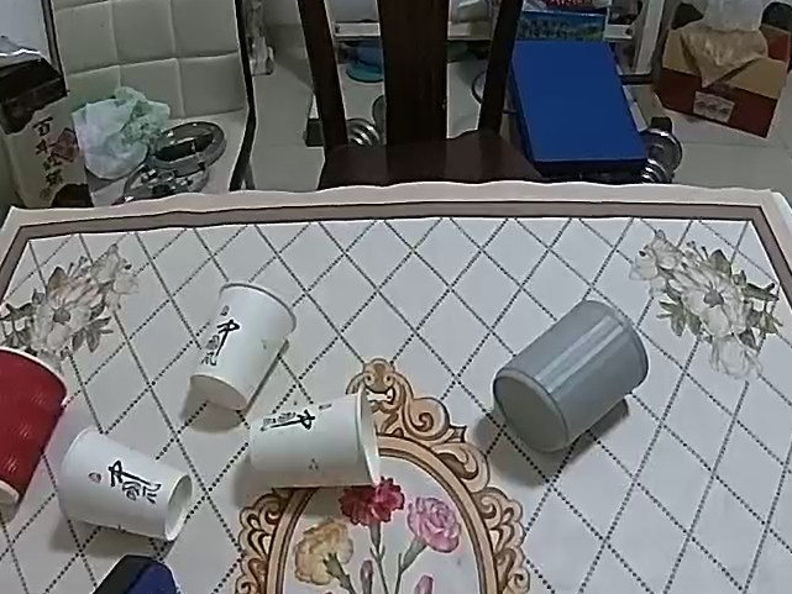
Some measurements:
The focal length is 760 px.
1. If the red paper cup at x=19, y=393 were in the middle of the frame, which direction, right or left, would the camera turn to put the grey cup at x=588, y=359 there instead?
right
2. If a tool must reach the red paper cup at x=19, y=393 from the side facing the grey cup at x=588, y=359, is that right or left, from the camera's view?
right
